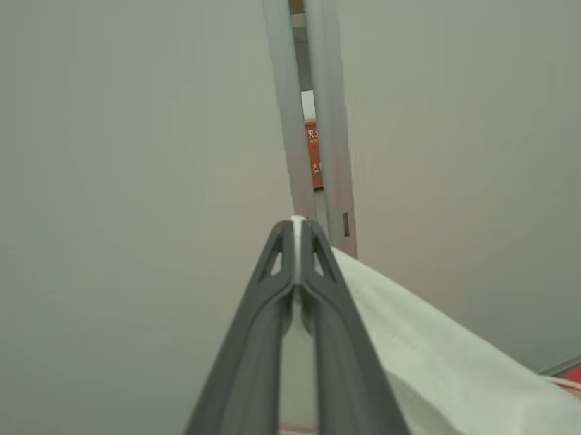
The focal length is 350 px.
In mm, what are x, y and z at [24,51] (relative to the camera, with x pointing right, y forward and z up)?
(-278, 342, 175)

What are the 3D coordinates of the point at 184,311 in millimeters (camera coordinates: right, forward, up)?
(-140, 453, -124)

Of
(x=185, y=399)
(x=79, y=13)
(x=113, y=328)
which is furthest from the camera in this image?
(x=185, y=399)

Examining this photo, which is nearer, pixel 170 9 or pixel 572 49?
pixel 170 9

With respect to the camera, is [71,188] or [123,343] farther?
[123,343]

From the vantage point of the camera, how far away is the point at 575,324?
2.054ft

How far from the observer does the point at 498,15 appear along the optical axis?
0.45 meters

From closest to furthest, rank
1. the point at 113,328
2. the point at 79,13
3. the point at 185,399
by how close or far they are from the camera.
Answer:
the point at 79,13 → the point at 113,328 → the point at 185,399

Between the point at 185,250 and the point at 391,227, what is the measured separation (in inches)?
11.10

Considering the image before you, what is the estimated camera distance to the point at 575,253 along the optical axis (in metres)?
0.58

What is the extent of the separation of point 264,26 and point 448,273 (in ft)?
1.42

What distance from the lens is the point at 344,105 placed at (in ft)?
1.42

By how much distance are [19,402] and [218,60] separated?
0.50 meters

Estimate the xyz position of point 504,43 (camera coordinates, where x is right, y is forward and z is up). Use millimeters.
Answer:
(291, 460, 238)

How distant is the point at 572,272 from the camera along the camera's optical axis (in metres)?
0.59

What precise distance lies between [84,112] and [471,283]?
22.99 inches

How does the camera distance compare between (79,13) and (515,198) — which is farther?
(515,198)

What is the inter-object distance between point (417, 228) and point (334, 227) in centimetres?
12.6

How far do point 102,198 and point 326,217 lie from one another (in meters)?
0.28

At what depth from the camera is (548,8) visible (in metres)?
0.46

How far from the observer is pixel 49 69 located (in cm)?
35.2

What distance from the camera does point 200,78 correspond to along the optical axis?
1.283 ft

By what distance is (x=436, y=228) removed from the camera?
1.657 feet
